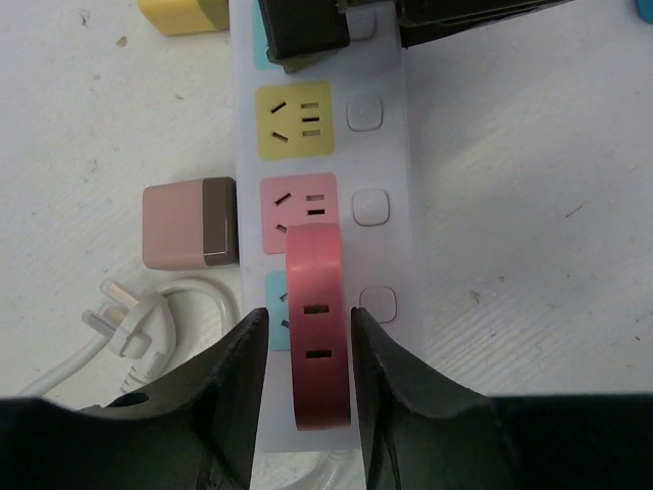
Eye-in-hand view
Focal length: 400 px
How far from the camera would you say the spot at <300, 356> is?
Looks like 0.120 metres.
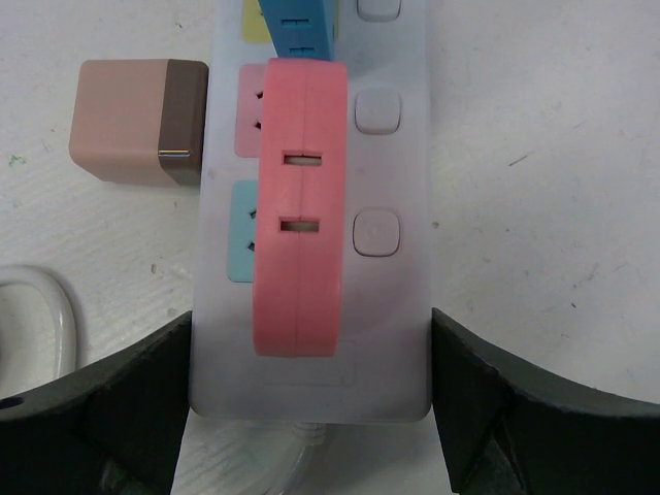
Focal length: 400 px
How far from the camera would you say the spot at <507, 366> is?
Looks like 0.091 metres.
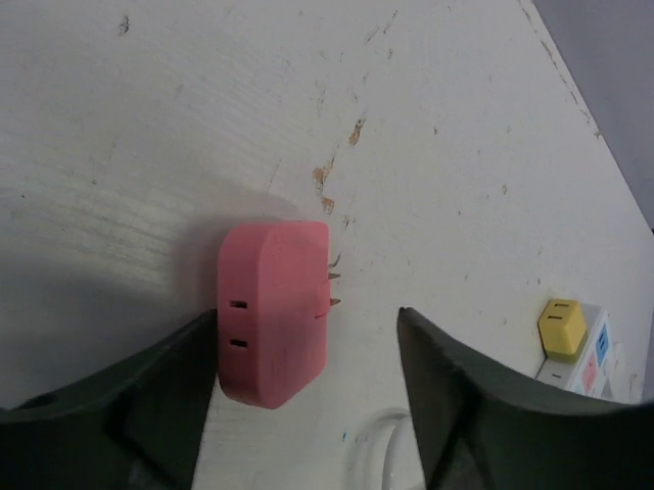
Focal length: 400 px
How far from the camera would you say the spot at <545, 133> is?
Looks like 0.352 metres.
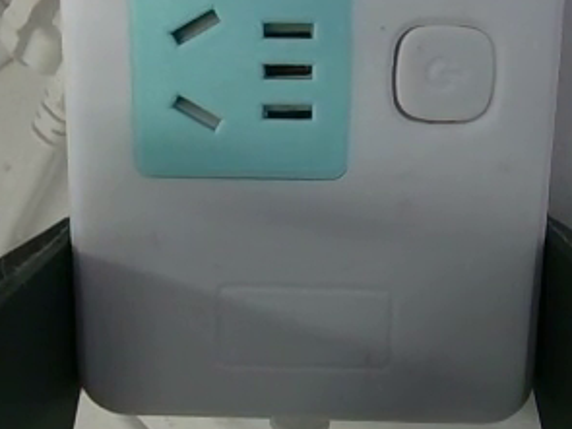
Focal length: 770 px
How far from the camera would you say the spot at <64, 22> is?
Looks like 0.119 metres.
